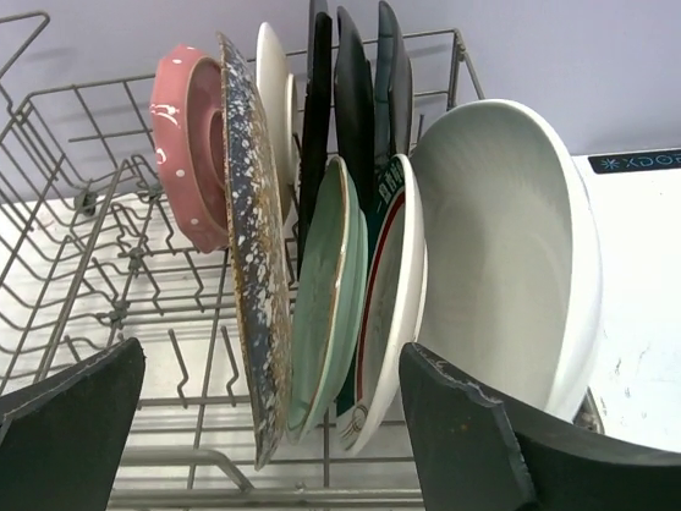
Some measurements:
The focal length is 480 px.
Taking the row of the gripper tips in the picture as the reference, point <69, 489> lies below it.
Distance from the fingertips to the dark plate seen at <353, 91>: 9.5 inches.
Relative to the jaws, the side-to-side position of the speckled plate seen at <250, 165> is 0.4 inches to the left.
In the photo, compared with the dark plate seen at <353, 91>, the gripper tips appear lower.
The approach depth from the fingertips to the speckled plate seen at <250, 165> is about 3.4 inches.
